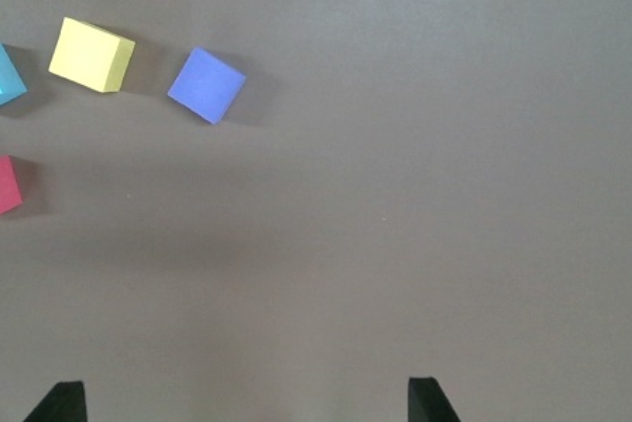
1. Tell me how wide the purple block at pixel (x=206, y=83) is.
The purple block at pixel (x=206, y=83) measures 6.2 centimeters across.
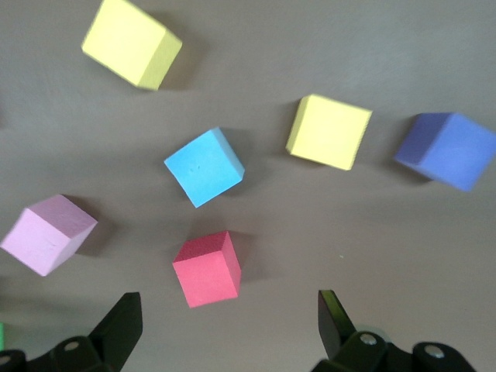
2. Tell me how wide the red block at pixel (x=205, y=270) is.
The red block at pixel (x=205, y=270) measures 7.7 centimeters across.
